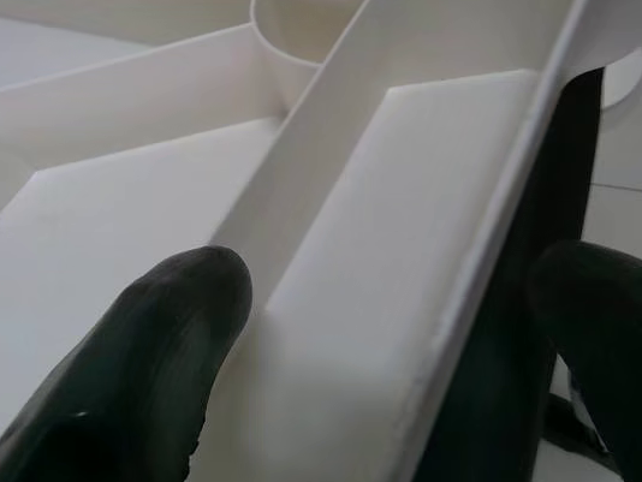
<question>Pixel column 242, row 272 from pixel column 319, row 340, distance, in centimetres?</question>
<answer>3</answer>
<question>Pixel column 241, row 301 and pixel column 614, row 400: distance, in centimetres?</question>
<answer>7</answer>
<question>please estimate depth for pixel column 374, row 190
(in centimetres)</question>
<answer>15</answer>
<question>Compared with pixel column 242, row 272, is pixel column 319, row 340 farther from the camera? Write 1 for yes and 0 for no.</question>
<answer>1</answer>
